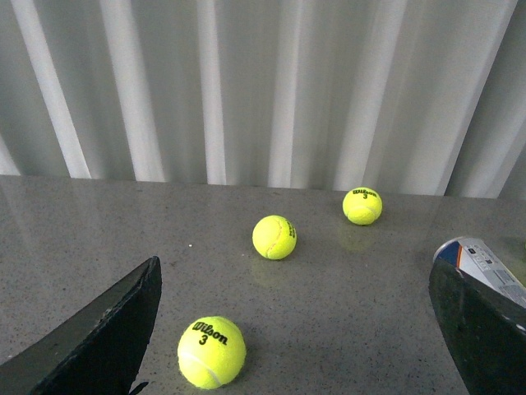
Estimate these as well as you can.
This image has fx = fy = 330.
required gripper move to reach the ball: 5.6 cm left, then 20.5 cm down, then 11.8 cm forward
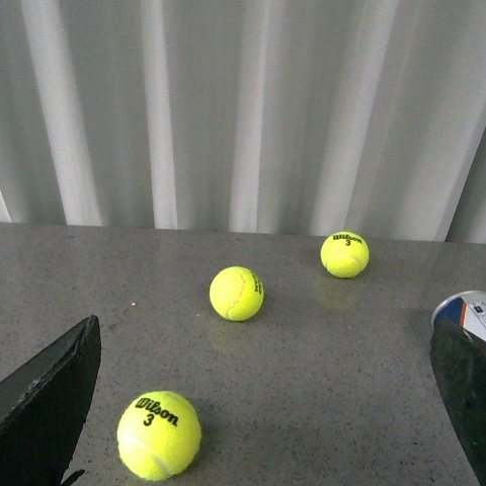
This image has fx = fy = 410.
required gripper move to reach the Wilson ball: 5.9 cm left, then 20.7 cm down, then 11.7 cm forward
